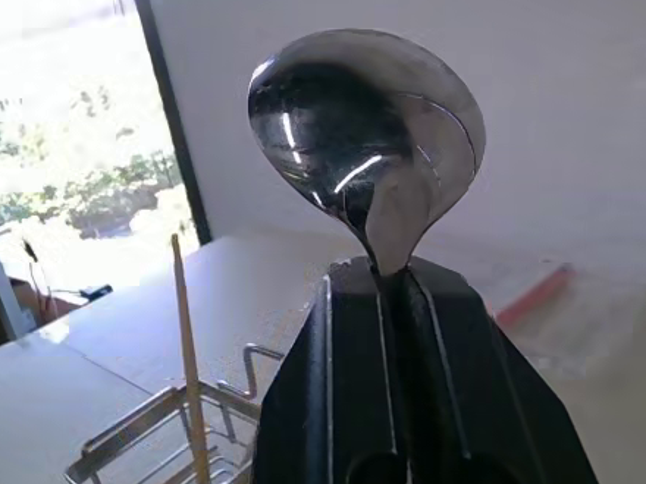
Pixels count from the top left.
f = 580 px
1. Quick sanity check: the point at (458, 336) more than 1 inch out from the camera?
yes
2. Which sits further from the lens, the point at (171, 478) or the point at (80, 379)?
The point at (80, 379), I'd say.
3. For the log: distance between the point at (106, 298) and the point at (458, 336)? Roughly is fine.
About 32 inches, straight-line.
4. Can you tell me whether the point at (573, 470) or the point at (106, 298) is closer to the camera?
It looks like the point at (573, 470) is nearer.
